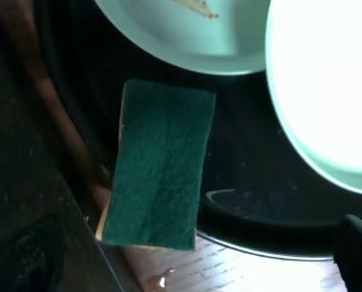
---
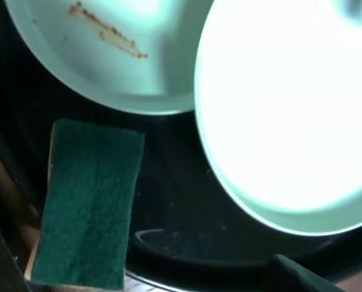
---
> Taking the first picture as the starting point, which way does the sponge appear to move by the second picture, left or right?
left
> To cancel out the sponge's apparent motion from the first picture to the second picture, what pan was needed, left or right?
left
